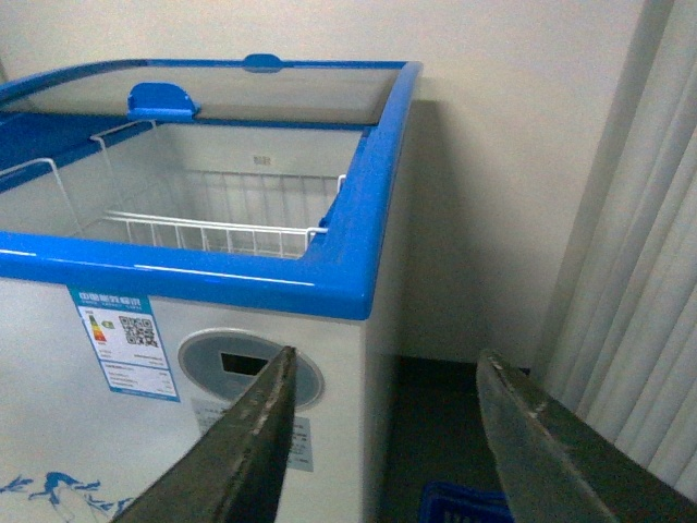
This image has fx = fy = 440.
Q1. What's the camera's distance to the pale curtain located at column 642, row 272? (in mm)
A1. 564 mm

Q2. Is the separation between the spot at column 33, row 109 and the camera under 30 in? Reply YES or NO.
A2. YES

